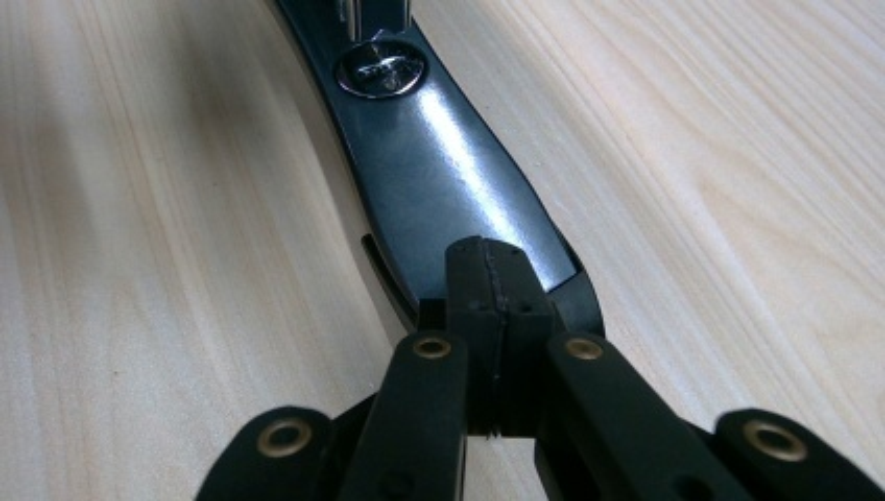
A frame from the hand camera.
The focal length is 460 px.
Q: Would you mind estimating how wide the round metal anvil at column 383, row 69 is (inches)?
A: Roughly 1.0 inches
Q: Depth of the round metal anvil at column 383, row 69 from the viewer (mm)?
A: Roughly 138 millimeters
